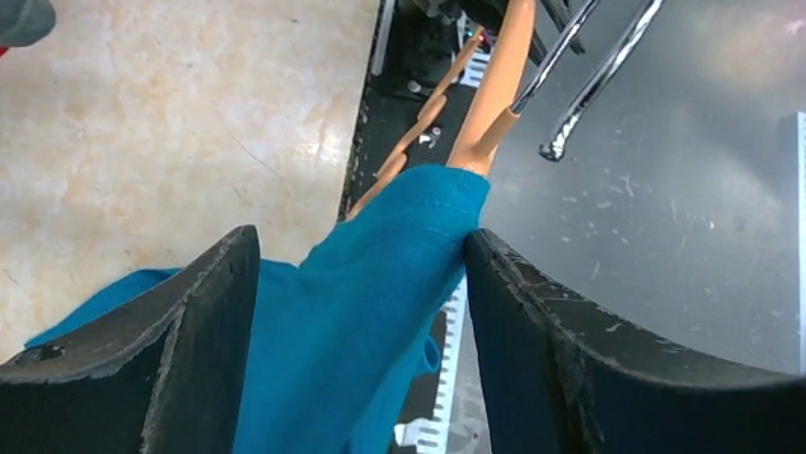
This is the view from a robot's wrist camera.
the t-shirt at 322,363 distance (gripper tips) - 1.2 inches
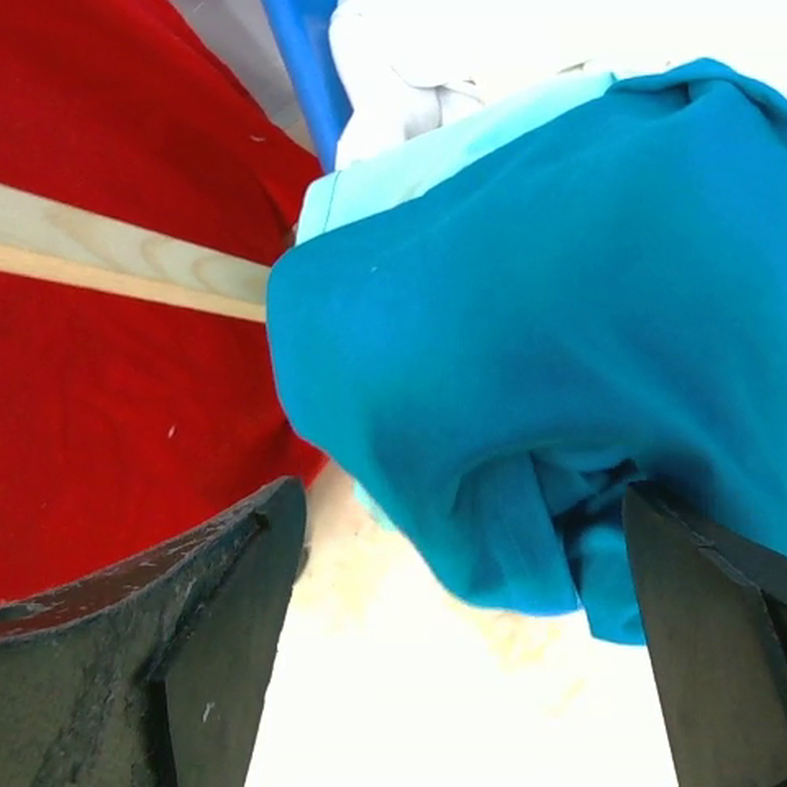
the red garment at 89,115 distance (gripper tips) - 11.8 inches
